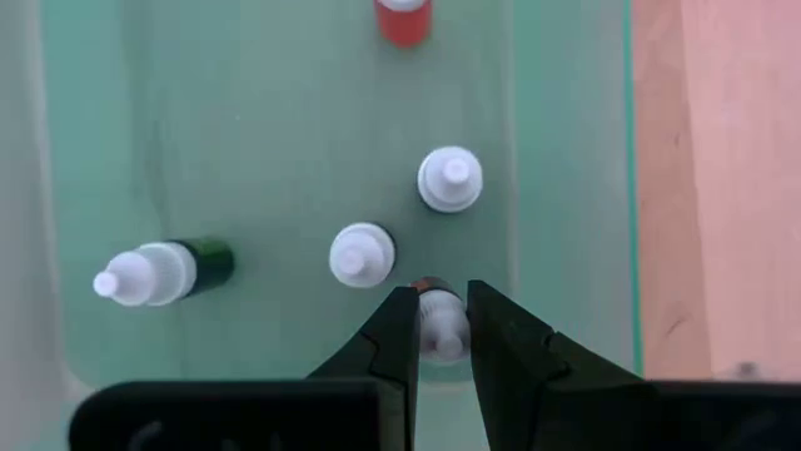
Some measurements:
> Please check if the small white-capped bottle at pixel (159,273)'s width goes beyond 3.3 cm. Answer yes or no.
No.
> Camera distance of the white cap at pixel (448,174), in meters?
Looks like 0.102 m.
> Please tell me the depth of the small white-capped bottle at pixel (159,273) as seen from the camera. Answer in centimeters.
10.7 cm.
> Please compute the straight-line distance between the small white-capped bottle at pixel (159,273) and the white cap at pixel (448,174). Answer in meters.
Estimated: 0.081 m.
